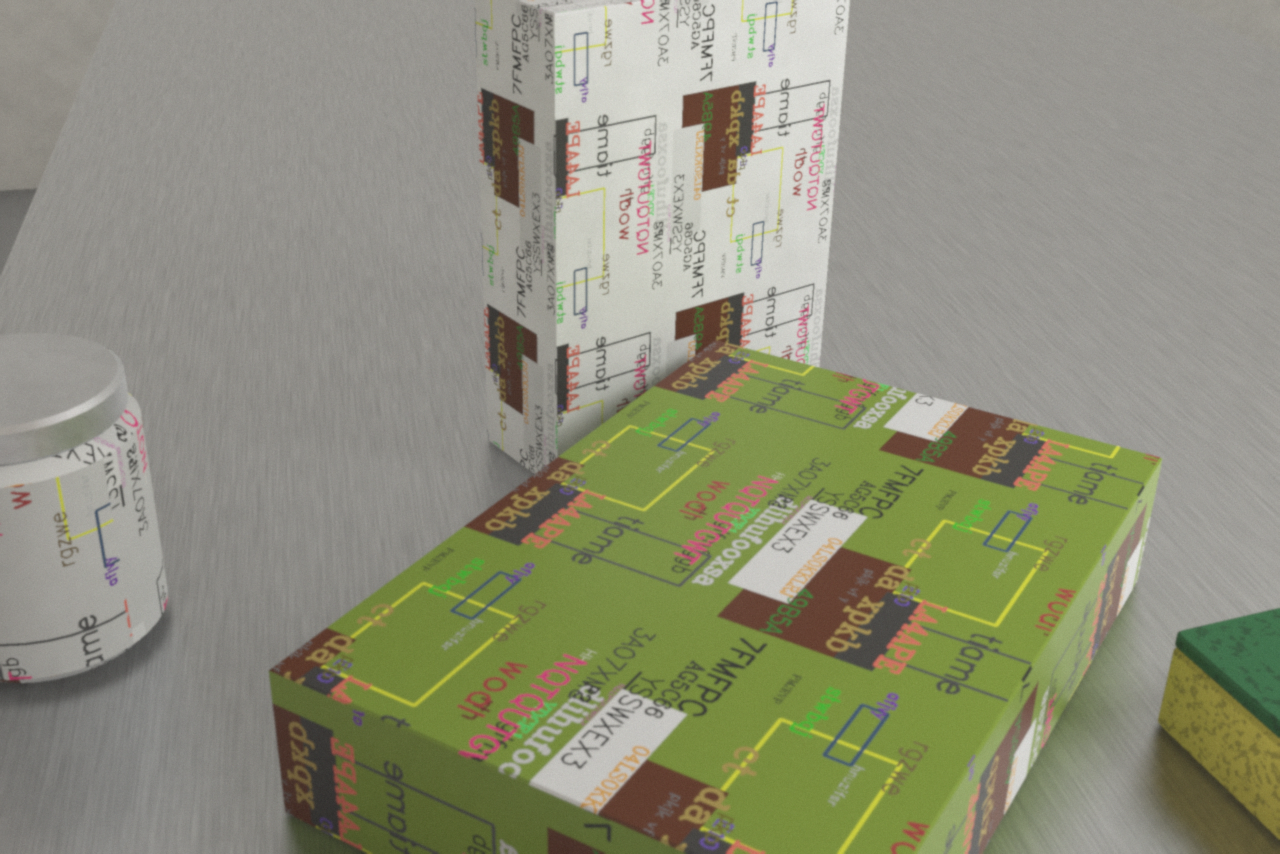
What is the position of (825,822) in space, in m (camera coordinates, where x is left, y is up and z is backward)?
(-0.051, -0.108, -0.420)

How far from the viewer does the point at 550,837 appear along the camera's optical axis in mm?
437

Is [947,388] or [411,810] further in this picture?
[947,388]

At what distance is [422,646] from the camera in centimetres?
48.7

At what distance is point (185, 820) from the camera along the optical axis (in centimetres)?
50.0

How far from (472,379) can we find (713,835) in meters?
0.411

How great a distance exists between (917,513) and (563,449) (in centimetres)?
18.0

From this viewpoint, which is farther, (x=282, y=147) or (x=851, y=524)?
(x=282, y=147)

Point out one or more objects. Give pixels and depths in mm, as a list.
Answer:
- box (728, 632): 497 mm

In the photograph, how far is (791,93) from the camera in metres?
0.681

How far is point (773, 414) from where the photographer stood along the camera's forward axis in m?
0.632

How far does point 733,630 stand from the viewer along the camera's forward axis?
0.498 metres

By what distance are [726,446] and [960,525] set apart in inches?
3.94

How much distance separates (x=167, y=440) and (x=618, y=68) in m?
0.283

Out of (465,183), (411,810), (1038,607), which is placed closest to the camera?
(411,810)

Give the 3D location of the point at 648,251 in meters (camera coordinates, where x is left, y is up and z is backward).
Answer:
(-0.004, 0.076, -0.666)

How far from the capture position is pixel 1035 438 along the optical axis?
0.618 meters

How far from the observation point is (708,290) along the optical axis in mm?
698
